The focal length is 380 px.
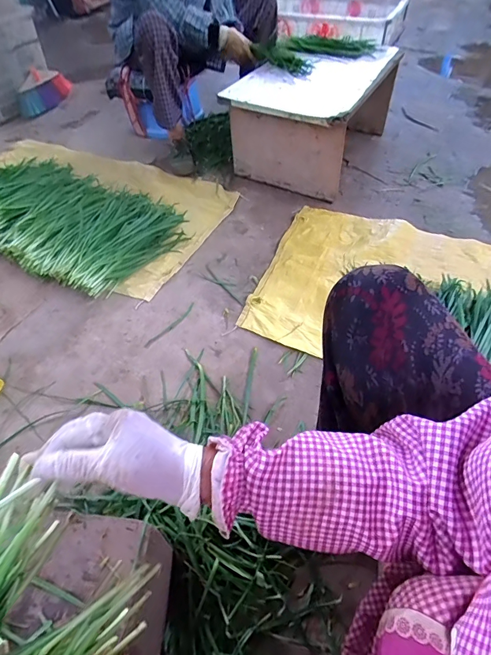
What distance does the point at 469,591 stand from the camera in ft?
0.889

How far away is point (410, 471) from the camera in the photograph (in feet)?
1.023

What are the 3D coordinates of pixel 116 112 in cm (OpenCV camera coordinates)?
(-53.0, -88.3, 156.3)

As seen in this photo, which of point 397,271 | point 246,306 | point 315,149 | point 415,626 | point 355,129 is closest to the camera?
point 415,626

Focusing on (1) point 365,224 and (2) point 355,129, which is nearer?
(1) point 365,224

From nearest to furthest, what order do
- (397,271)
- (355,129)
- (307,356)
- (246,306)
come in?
1. (397,271)
2. (307,356)
3. (246,306)
4. (355,129)

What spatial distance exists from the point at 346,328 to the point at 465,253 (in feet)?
3.098

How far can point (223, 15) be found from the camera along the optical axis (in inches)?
49.73

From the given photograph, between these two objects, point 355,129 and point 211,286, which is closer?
point 211,286

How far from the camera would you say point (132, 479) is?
276 millimetres

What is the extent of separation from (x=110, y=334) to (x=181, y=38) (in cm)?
96.8

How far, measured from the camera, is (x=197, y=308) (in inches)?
38.49

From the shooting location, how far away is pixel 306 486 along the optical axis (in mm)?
299

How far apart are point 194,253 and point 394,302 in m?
0.807

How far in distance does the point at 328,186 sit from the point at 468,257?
1.568 ft

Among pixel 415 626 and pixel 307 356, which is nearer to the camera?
pixel 415 626

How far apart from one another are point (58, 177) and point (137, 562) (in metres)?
1.156

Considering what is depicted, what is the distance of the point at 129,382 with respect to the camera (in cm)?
83.2

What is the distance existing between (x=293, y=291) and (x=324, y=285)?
83 millimetres

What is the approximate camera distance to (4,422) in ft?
2.552

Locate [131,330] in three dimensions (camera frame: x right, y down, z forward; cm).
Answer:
(-27.8, 0.8, 93.1)

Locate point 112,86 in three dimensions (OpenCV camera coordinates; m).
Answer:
(-0.491, -0.894, 1.412)

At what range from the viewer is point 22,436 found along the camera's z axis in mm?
759
